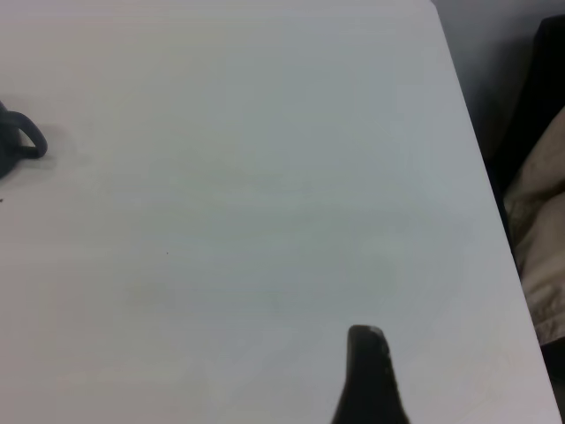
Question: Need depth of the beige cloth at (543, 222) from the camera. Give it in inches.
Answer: 31.1 in

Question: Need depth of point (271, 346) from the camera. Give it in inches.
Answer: 18.8 in

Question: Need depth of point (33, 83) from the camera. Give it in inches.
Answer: 25.0 in

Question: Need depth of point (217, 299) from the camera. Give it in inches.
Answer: 19.6 in

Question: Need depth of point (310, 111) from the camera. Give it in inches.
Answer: 24.7 in

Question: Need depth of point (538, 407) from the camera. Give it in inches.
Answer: 17.9 in

